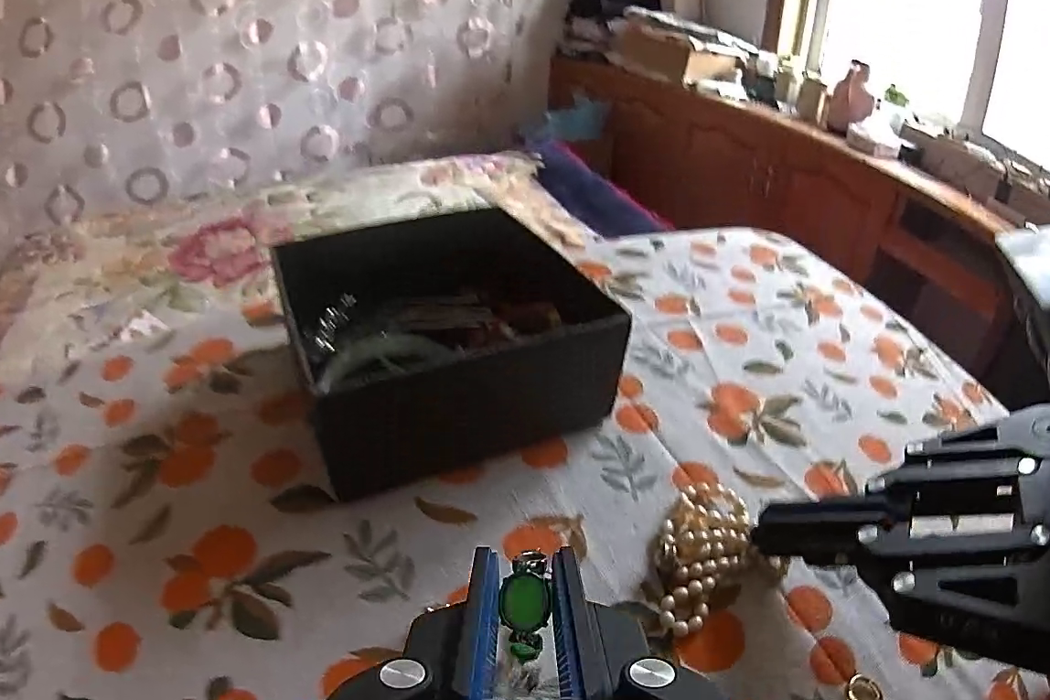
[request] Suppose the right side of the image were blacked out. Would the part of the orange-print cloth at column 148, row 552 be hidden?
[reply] No.
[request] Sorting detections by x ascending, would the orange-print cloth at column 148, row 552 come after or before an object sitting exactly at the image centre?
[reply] Before.
